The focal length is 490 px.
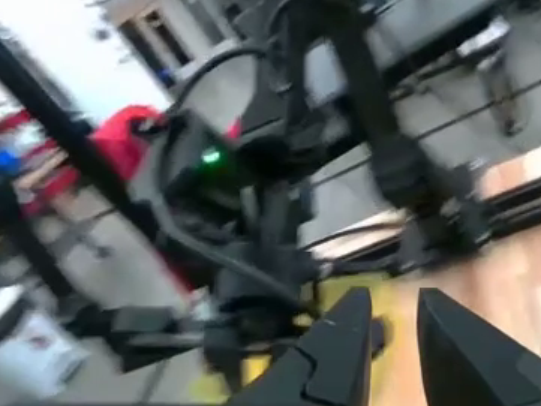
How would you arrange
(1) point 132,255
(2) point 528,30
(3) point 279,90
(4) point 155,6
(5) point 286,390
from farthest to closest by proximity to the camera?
(4) point 155,6, (1) point 132,255, (2) point 528,30, (3) point 279,90, (5) point 286,390

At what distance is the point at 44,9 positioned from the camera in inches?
166.37

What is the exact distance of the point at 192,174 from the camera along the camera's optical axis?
33.9 centimetres

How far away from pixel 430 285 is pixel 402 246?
0.255 feet

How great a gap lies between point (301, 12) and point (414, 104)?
3.16 metres

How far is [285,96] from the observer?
41.7 cm

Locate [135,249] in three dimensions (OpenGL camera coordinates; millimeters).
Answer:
(-1073, -384, -4177)

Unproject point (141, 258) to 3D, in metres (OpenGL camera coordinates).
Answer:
(-0.971, -0.433, -3.947)

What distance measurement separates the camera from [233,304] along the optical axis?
0.34 m

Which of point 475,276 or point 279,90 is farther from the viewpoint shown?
point 475,276

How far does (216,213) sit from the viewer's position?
1.191ft

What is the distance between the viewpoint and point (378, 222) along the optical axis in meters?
0.81

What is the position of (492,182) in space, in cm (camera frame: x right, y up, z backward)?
(34.2, 3.3, -71.0)

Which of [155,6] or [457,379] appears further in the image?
[155,6]

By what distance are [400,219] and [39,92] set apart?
52.5cm

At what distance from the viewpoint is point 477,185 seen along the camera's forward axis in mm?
715

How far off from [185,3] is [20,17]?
147.1cm

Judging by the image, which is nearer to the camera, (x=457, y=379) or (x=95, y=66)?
(x=457, y=379)

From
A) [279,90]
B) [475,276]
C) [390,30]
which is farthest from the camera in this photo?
[390,30]

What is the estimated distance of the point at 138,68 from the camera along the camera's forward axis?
181.05 inches

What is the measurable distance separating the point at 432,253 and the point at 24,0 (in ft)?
14.42

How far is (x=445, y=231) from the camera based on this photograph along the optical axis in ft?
2.04

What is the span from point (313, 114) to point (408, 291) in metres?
0.33
